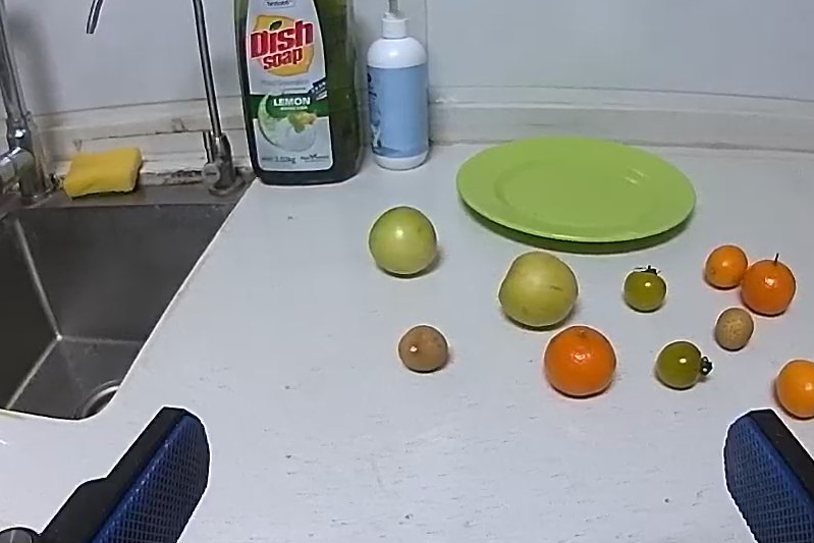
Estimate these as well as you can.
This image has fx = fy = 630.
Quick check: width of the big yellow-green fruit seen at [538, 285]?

4.8 centimetres

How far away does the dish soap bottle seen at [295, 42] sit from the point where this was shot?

54.2 centimetres

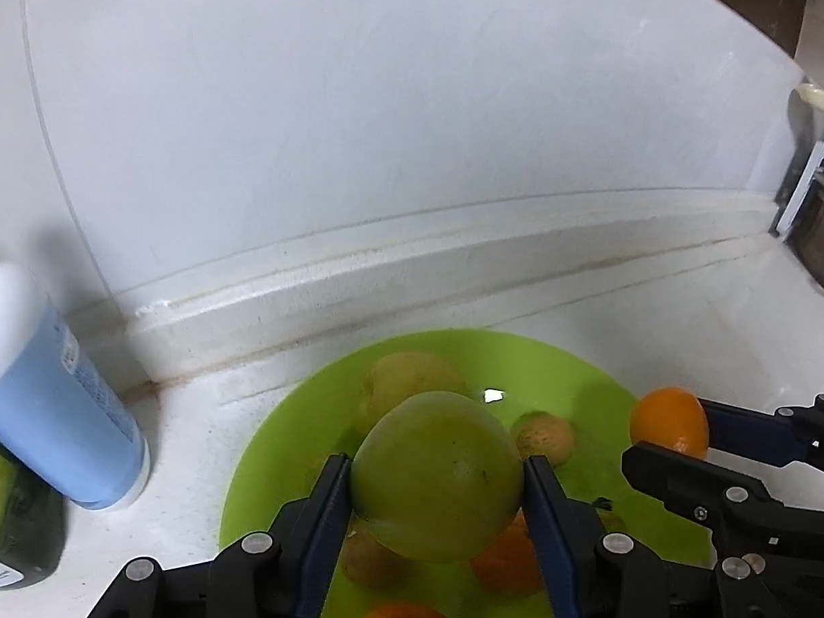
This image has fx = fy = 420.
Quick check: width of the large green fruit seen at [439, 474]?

4.5 centimetres

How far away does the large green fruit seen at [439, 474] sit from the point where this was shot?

9.7 centimetres

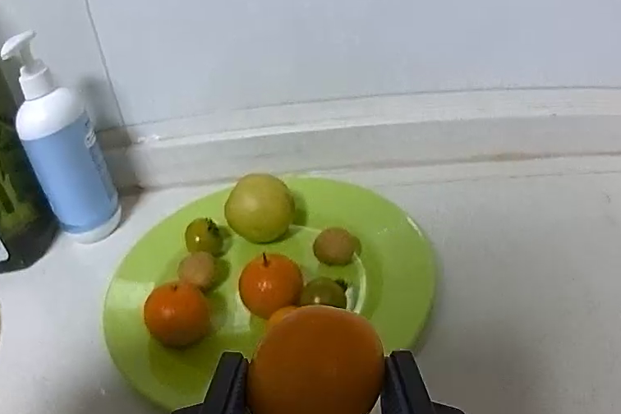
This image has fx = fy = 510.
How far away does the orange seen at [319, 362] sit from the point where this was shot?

10.6 centimetres

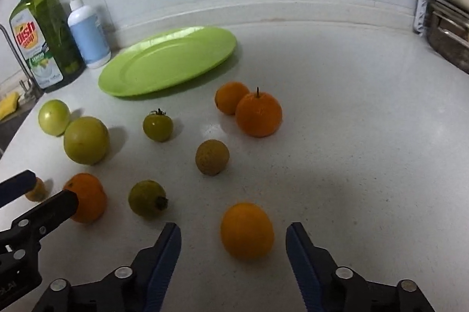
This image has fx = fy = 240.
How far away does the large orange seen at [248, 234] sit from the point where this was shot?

12.8 centimetres

